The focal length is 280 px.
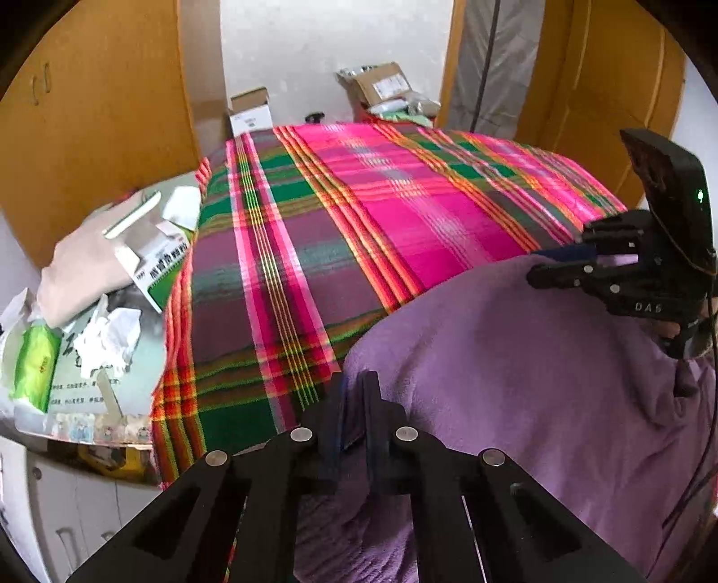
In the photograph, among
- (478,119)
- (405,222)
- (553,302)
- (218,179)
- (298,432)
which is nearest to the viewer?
(298,432)

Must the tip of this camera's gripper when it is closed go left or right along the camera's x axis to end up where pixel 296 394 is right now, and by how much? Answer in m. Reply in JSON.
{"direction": "left", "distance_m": 0.030}

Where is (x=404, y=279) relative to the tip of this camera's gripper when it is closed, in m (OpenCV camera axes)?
(0.030, -0.053, 0.045)

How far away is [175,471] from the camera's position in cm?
9.5

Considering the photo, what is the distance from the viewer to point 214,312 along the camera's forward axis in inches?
5.91

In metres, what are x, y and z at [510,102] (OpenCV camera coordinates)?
(1.029, -1.386, 1.254)

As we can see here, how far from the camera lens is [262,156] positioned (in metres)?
0.29

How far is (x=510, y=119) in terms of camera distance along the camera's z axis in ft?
4.50

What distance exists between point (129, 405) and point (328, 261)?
0.922 ft

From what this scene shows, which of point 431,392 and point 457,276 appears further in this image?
point 457,276

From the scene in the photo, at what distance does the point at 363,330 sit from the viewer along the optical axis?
0.498 ft

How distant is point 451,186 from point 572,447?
10.19 inches

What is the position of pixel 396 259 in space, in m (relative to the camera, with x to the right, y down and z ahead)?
(0.027, -0.033, 0.187)

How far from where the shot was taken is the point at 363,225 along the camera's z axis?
207mm

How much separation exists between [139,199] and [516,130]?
217.7 centimetres

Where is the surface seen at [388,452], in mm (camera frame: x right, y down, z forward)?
(9, 42, 73)

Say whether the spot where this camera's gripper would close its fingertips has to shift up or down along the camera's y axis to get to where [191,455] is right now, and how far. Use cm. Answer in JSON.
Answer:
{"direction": "down", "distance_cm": 3.6}

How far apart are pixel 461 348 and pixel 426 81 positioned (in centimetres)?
133.7

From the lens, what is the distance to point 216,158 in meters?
0.30

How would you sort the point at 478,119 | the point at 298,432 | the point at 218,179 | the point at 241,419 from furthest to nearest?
the point at 478,119 → the point at 218,179 → the point at 241,419 → the point at 298,432

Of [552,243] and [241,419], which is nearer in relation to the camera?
[241,419]

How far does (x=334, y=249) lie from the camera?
7.43 inches

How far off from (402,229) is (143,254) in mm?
290

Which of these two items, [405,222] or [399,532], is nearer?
[399,532]

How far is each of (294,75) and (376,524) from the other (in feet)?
4.19

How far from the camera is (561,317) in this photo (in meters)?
0.15

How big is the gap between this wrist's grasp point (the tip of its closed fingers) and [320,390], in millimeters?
19
